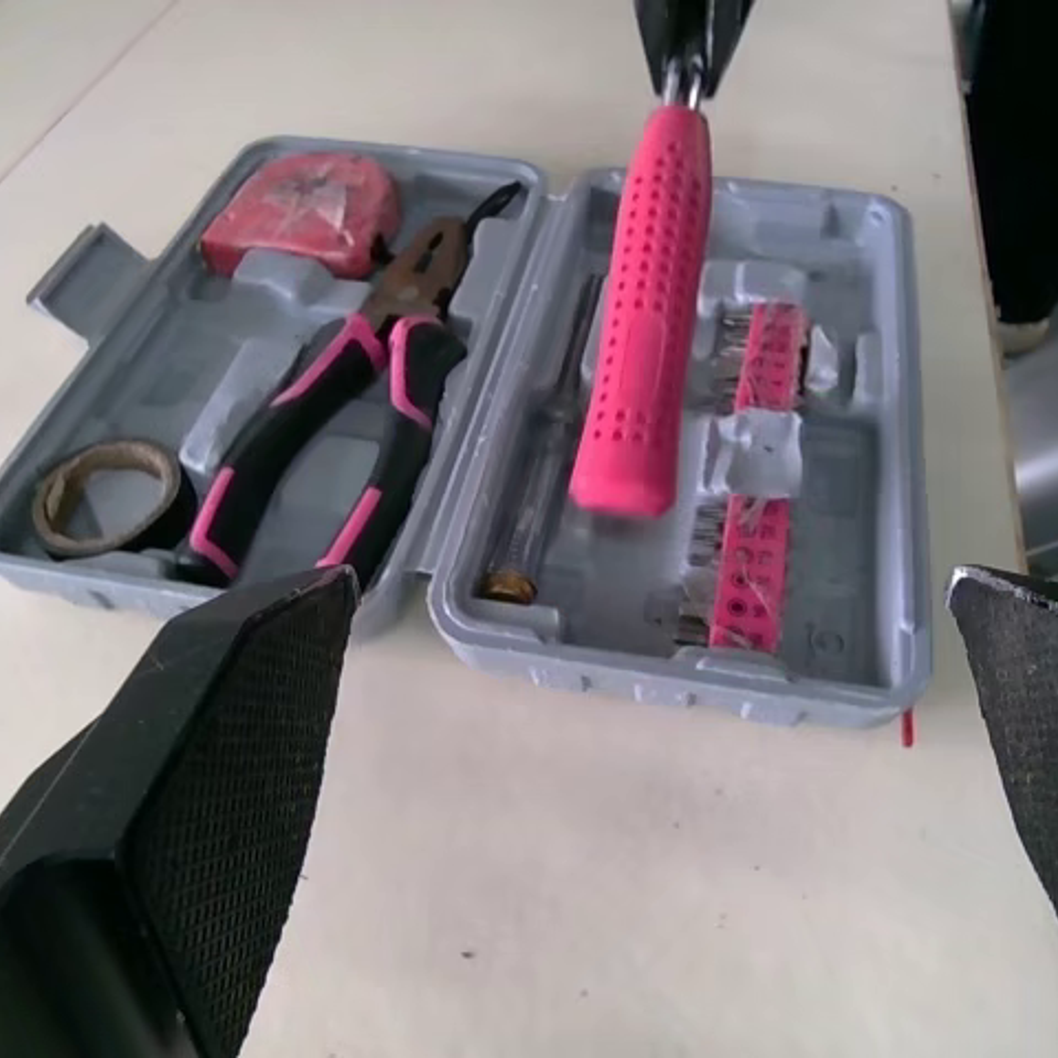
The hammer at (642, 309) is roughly 22 mm across.
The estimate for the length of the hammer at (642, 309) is 105 mm.
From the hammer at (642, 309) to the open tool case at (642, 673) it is 85 mm.
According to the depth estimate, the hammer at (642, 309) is 205 mm from the camera.
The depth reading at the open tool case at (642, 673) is 201 mm.
